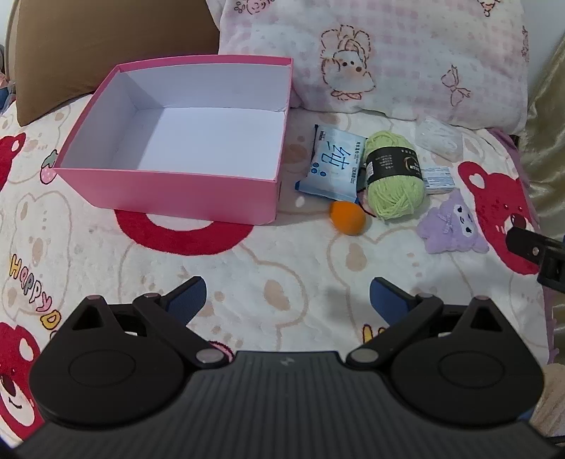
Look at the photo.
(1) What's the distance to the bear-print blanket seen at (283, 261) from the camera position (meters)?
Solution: 0.312 m
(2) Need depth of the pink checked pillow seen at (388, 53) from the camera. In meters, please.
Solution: 0.347 m
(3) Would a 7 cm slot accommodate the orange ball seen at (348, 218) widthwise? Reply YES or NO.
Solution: YES
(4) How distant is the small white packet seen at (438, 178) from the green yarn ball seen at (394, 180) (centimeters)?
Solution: 11.9 cm
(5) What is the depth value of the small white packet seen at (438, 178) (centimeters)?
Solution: 35.5 cm
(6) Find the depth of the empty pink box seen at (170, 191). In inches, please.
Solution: 10.3 in
